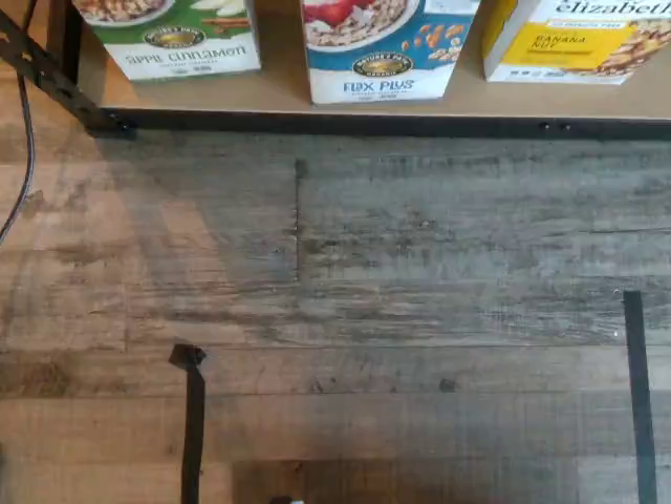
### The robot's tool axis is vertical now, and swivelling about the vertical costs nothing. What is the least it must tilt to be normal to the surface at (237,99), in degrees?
around 4°

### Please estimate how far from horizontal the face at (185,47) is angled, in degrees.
around 90°

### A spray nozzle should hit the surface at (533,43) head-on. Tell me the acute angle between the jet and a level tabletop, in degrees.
around 1°

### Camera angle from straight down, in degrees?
around 7°

